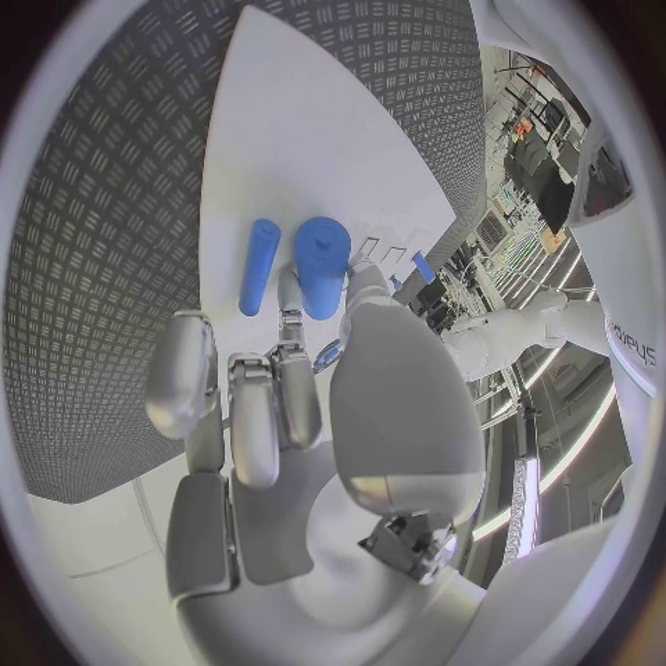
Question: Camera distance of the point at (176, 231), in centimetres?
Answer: 6.3 cm.

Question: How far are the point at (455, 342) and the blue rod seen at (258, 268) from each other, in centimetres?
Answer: 38.1 cm.

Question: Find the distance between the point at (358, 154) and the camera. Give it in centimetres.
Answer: 8.7 cm.

